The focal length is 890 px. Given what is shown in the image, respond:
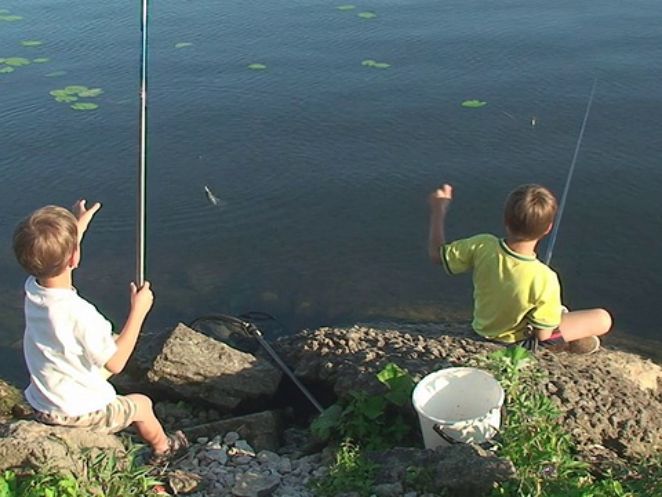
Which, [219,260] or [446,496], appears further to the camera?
[219,260]

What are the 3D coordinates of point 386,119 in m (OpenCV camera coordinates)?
(0.45, -1.03, 7.09)

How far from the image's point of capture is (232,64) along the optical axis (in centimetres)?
818

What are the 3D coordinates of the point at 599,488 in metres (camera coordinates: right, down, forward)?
(0.85, 0.76, 2.85)

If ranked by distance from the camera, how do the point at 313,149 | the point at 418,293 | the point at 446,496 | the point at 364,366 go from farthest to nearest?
the point at 313,149 → the point at 418,293 → the point at 364,366 → the point at 446,496

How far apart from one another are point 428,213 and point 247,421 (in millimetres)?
2659

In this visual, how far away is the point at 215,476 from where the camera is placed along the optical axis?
3.39 metres

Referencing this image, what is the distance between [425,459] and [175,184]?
384 cm

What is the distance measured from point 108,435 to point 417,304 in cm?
253

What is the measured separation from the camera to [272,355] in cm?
424

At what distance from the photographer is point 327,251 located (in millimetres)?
5833

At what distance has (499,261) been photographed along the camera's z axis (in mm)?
3661

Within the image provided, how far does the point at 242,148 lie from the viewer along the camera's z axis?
685 centimetres

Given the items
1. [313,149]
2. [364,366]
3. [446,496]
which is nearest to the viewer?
[446,496]

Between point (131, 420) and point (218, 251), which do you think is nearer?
point (131, 420)

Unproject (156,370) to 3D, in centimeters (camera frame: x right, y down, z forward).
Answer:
(-79, 56, 402)

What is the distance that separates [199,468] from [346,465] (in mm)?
615

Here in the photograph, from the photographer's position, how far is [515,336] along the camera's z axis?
387 centimetres

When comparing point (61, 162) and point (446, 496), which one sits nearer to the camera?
point (446, 496)

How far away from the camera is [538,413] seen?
2975 mm

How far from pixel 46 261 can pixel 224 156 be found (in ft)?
12.9

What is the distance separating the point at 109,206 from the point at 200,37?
124 inches

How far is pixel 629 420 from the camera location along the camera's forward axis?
374cm
